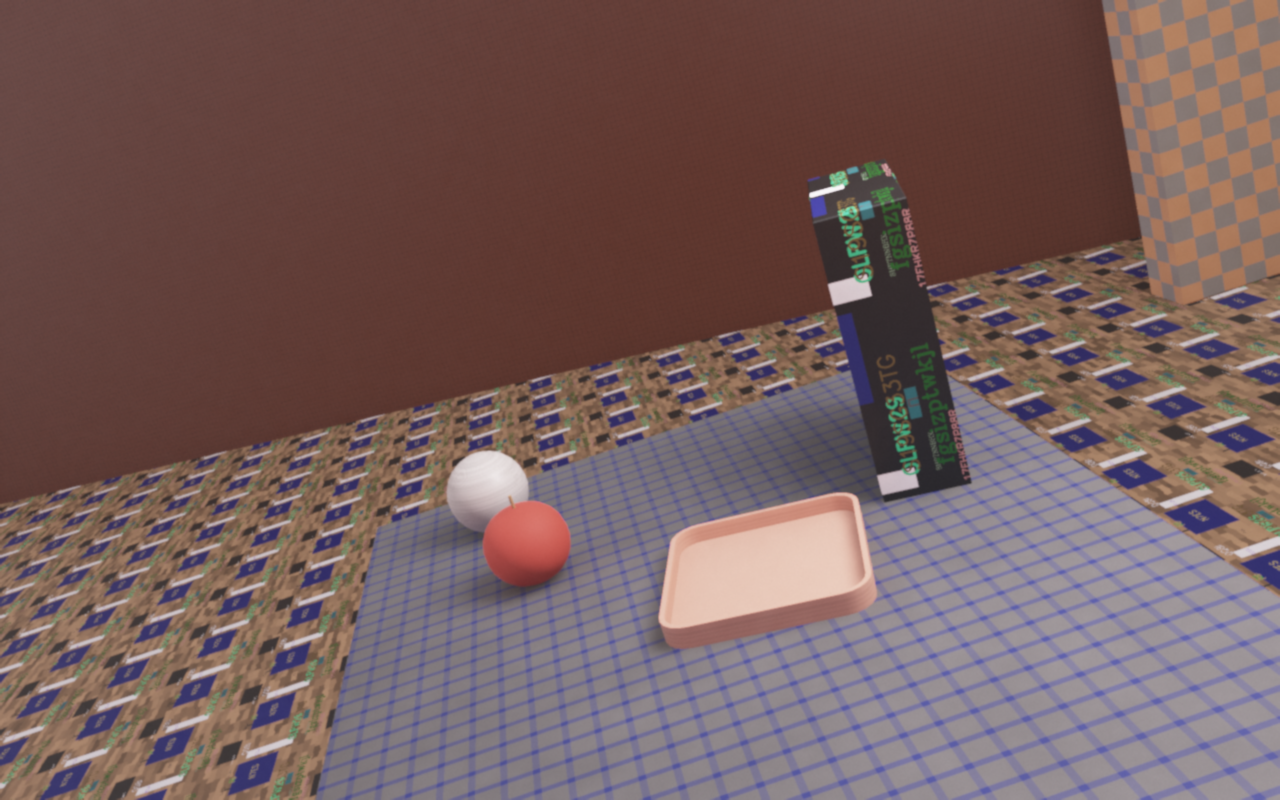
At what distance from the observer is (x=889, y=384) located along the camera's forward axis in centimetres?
77.2

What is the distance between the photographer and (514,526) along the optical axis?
0.820m

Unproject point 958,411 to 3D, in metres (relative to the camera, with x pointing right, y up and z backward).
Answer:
(0.249, -0.009, -0.912)

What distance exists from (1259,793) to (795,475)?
0.455 metres

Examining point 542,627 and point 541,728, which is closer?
point 541,728

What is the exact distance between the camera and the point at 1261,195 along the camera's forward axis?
2696 millimetres

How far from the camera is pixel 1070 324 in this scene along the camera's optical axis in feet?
9.381

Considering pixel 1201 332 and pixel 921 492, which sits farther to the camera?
pixel 1201 332

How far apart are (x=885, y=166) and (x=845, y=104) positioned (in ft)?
8.664

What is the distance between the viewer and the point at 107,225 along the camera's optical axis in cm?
394.4

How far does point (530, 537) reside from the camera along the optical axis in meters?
0.816

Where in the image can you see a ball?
[485,488]

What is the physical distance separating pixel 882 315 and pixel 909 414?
71mm

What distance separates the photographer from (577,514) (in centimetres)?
94.7

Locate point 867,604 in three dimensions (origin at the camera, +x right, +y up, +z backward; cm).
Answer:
(13.3, -12.0, -68.3)

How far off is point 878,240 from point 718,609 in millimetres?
254

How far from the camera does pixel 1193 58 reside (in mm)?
2586

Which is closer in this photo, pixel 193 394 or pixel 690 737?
pixel 690 737
